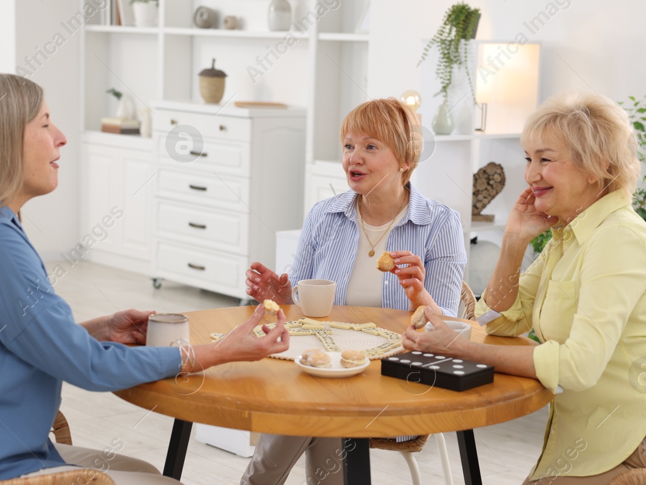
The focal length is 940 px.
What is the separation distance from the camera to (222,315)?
225 cm

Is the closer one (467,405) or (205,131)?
(467,405)

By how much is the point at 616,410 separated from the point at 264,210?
153 inches

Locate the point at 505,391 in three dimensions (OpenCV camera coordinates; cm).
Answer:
(32, 26, 168)

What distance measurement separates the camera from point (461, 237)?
8.43ft

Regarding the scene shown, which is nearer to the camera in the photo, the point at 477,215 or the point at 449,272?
the point at 449,272

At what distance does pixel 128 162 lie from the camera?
661 centimetres

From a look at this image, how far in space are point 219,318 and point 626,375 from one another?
92cm

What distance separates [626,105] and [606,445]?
7.92 ft

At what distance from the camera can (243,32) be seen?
5859 mm

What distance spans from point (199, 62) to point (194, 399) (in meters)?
5.27

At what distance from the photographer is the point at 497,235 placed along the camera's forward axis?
445 centimetres

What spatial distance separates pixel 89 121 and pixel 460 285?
16.7 feet

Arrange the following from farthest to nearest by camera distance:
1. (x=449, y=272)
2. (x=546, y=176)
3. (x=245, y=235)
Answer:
1. (x=245, y=235)
2. (x=449, y=272)
3. (x=546, y=176)

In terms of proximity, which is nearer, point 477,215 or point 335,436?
point 335,436

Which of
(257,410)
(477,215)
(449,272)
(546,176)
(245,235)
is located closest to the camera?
(257,410)

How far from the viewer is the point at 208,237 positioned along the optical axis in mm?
5737

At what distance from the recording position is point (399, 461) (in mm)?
3392

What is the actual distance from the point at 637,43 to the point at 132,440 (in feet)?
8.31

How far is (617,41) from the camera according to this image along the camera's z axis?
392cm

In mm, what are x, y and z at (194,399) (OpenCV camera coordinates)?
(-218, 266, 1596)

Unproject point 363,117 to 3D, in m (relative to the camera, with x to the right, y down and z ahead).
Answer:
(0.11, -0.33, 2.53)

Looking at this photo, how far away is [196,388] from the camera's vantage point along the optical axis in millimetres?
1637
